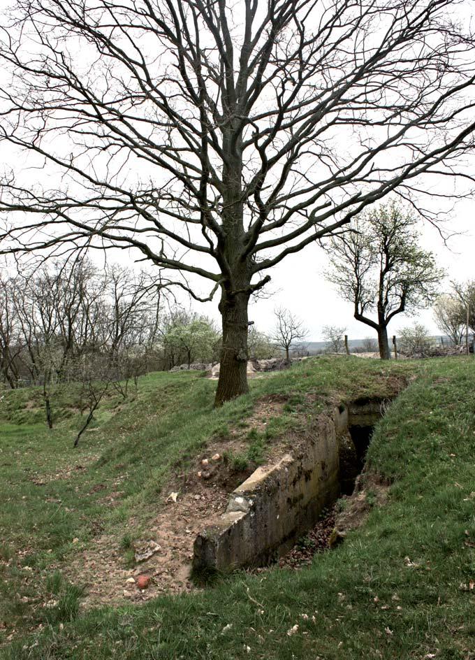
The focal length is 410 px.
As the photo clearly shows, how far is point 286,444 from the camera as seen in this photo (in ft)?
24.4

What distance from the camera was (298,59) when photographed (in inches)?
337

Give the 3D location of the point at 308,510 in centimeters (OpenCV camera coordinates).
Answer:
(124, 316, 723)

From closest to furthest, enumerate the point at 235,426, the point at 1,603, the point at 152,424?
the point at 1,603
the point at 235,426
the point at 152,424

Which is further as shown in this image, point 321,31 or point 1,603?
point 321,31

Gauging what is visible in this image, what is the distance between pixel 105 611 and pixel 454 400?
6669 millimetres

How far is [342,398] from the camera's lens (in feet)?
30.7

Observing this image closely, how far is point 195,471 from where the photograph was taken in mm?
7328

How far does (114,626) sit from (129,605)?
0.57 meters

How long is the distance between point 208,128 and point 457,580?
28.1ft

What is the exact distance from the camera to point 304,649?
3500 millimetres

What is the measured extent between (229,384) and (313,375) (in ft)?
7.37

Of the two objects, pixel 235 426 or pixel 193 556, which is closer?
pixel 193 556

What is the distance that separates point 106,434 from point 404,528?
13.2 metres

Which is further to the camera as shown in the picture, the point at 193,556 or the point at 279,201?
the point at 279,201

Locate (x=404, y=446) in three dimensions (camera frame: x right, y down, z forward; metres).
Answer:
(2.86, 1.99, 7.05)

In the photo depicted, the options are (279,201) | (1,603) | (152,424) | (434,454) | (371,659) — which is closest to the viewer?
(371,659)

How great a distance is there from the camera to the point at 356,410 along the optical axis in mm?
9523

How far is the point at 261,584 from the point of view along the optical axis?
15.2 ft

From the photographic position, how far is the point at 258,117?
10672mm

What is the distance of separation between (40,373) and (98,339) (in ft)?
38.8

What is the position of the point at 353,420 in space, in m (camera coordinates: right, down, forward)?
(2.67, 2.08, 9.48)

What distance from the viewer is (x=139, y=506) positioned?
7043 millimetres
